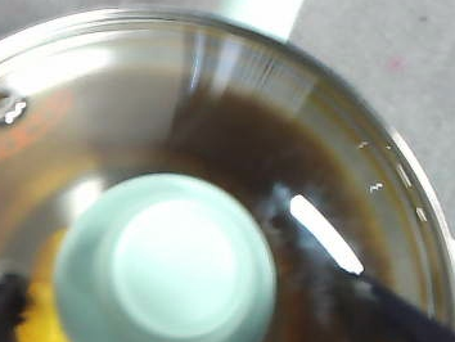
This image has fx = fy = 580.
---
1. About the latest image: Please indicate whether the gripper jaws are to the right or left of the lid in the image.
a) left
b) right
b) right
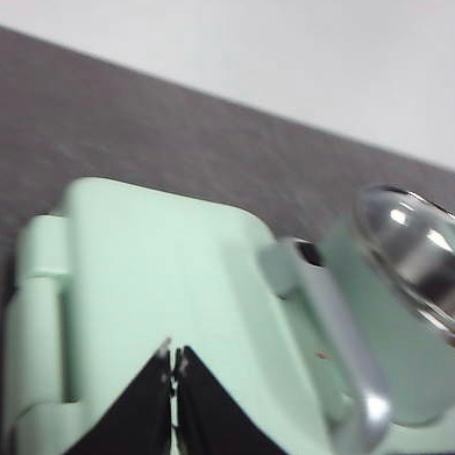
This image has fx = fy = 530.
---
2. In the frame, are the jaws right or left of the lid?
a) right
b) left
b) left
